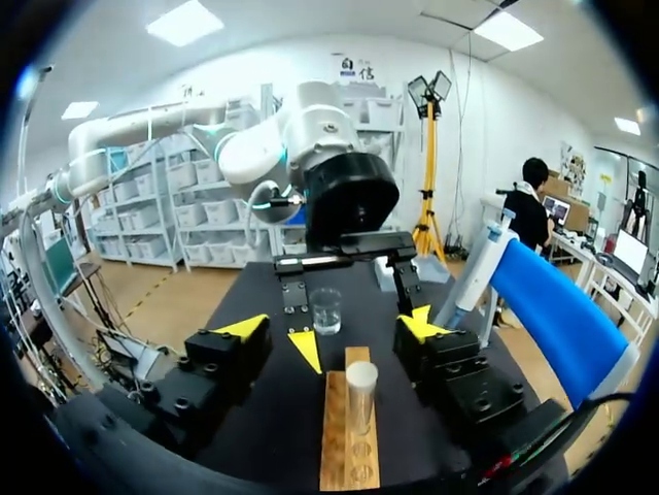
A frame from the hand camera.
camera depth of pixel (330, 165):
147 millimeters
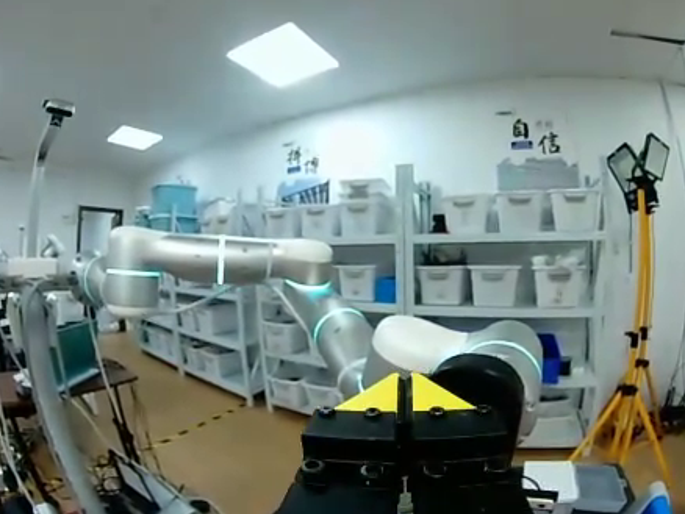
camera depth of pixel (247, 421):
2285 millimeters
